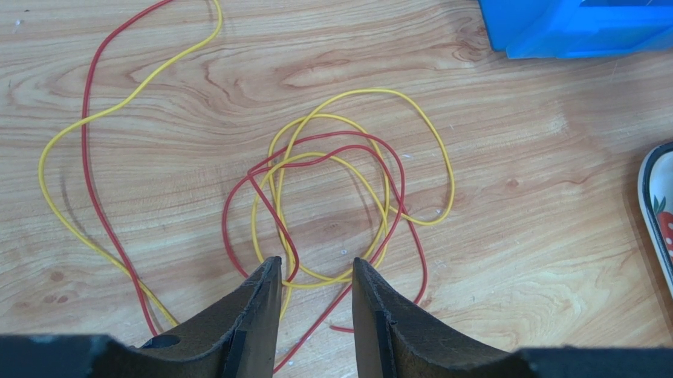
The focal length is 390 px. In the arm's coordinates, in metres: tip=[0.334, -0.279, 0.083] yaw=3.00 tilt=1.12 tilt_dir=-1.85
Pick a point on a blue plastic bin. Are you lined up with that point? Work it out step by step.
Blue plastic bin: at (537, 28)
Where the gripper would land if it went straight down: (282, 282)
Error right in the image ~ 0.139 m
Error up in the image ~ 0.151 m
Image right, in the arm's axes = (cos(yaw), sin(yaw)) = (cos(3.00), sin(3.00)) = (-0.990, 0.141)
Image up, in the arm's axes = (-sin(yaw), cos(yaw)) = (-0.141, -0.990)
Move = error right * image right + error up * image up = 0.139 * (-0.990, 0.141) + 0.151 * (-0.141, -0.990) = (-0.159, -0.130) m
Target = tip + move = (0.334, -0.279) + (-0.159, -0.130) = (0.175, -0.409) m
Distance to move = sqrt((-0.159)**2 + (-0.130)**2) = 0.205 m
Lined up (within 0.02 m)? 0.205 >= 0.02, so no
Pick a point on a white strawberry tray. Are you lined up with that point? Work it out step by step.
White strawberry tray: at (668, 179)
Where the gripper would land if it went straight down: (282, 282)
Error right in the image ~ 0.299 m
Error up in the image ~ 0.089 m
Image right, in the arm's axes = (cos(yaw), sin(yaw)) = (cos(3.00), sin(3.00)) = (-0.990, 0.141)
Image up, in the arm's axes = (-sin(yaw), cos(yaw)) = (-0.141, -0.990)
Move = error right * image right + error up * image up = 0.299 * (-0.990, 0.141) + 0.089 * (-0.141, -0.990) = (-0.309, -0.046) m
Target = tip + move = (0.334, -0.279) + (-0.309, -0.046) = (0.025, -0.325) m
Distance to move = sqrt((-0.309)**2 + (-0.046)**2) = 0.312 m
Lined up (within 0.02 m)? 0.312 >= 0.02, so no
